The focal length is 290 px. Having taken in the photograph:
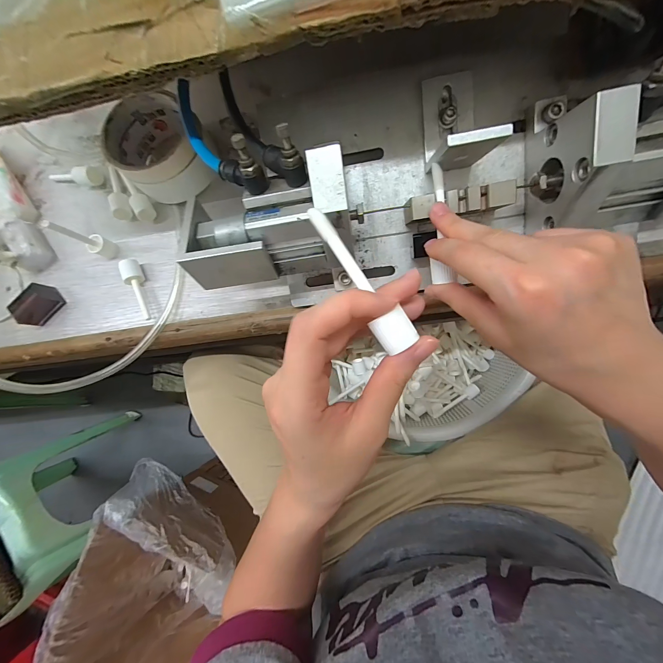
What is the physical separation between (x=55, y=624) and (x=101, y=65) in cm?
90.6

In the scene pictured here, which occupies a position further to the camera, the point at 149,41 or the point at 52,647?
the point at 52,647

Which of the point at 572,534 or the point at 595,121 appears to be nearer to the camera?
the point at 595,121

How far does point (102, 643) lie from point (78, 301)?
0.82 metres

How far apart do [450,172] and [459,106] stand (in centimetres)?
4.2

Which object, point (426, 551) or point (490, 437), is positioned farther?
point (490, 437)

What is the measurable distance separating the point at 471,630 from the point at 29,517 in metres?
0.90

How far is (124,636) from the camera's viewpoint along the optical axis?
67.7 cm

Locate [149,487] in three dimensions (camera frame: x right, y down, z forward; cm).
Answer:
(-38.9, 33.3, 62.0)

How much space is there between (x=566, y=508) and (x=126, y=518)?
703 millimetres

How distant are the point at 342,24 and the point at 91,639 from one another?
105.4 cm

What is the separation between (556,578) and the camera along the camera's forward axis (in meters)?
0.19

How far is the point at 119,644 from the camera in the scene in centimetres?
67.4

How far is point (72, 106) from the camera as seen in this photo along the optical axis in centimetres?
17.7

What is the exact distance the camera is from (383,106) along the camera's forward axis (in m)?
0.22

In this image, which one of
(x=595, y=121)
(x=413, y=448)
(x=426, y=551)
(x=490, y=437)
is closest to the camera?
(x=595, y=121)

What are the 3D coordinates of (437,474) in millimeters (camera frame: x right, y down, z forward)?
(131, 176, 359)

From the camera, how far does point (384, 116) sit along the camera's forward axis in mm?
221

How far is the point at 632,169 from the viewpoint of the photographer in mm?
164

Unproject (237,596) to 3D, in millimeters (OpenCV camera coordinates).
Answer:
(-77, 217, 238)

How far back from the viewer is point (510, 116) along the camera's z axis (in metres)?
0.21

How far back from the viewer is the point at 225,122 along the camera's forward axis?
30.4cm

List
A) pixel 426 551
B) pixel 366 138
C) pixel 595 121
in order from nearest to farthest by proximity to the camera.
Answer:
pixel 595 121
pixel 366 138
pixel 426 551
